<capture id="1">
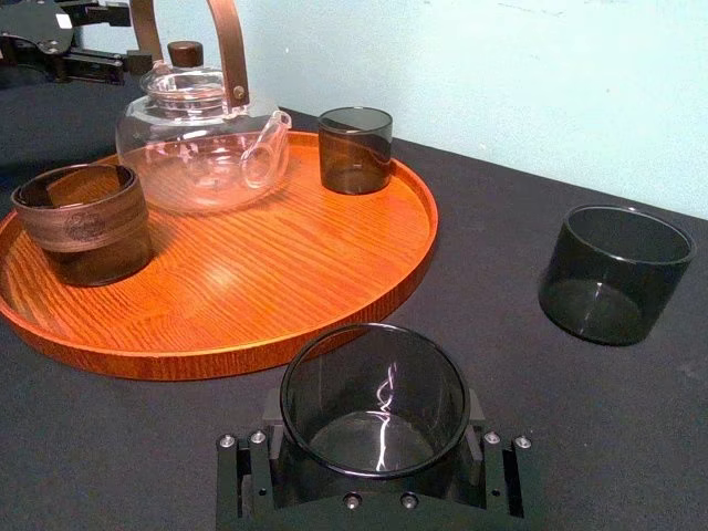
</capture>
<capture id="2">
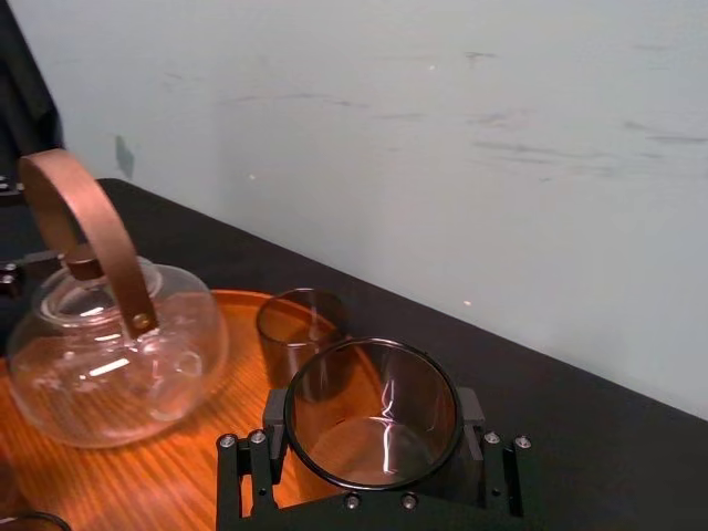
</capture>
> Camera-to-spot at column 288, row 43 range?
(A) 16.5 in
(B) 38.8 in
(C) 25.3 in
A
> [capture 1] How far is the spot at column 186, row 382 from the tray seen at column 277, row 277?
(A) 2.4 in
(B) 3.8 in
B
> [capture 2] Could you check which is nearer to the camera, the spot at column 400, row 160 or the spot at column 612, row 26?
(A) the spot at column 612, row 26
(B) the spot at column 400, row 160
A
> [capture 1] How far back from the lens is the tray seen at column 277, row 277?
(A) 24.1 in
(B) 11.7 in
B
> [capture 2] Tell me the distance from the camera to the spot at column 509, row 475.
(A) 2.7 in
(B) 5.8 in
B
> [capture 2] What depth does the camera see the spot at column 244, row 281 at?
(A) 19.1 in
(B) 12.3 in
A
